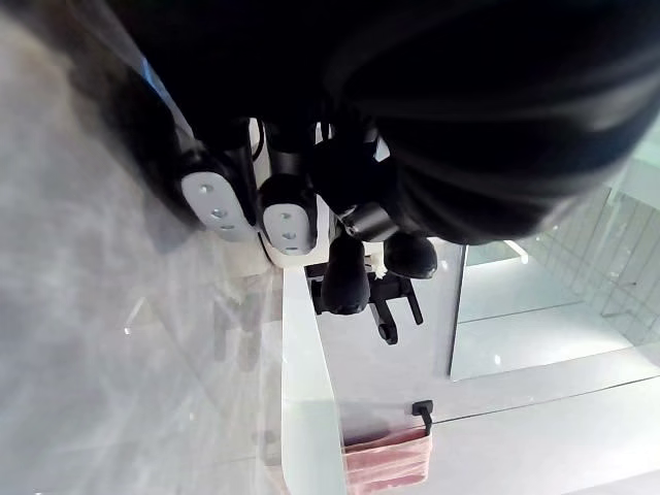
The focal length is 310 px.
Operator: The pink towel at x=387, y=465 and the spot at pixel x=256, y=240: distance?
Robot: 110.9 cm
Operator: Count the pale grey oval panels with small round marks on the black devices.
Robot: There are two pale grey oval panels.
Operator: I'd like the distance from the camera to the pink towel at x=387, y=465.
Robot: 102.1 cm
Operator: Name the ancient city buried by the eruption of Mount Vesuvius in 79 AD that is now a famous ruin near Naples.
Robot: Pompeii
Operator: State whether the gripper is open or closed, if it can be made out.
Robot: It can't be clearly made out.
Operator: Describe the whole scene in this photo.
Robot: The view is tilted and looks like a bathroom, with pale walls, a mirror-like panel on the right and a pink towel hanging from a black holder near the bottom. Large, dark, blurry shapes fill the top, with black devices that have pale grey panels beneath them. A blurry, mottled grey surface takes up the left side.
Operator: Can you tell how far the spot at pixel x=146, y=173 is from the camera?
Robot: 8.0 cm
